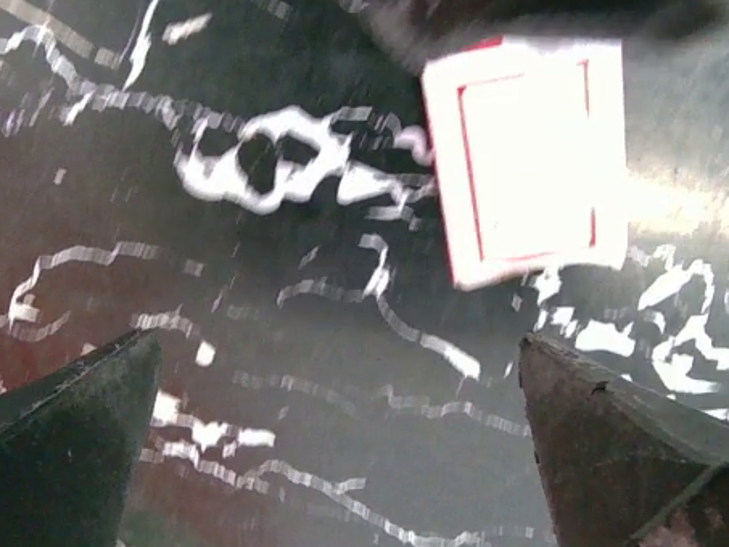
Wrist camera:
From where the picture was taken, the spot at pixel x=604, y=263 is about 15.6 centimeters away.
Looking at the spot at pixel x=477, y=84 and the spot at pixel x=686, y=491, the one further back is the spot at pixel x=477, y=84.
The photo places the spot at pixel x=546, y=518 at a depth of 19.7 centimeters.
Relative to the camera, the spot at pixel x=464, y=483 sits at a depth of 19.5 centimeters.
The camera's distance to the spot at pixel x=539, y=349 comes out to 13.5 centimeters.
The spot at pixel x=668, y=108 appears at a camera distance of 13.8 centimeters.
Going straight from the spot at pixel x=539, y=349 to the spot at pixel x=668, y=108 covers 6.0 centimeters.
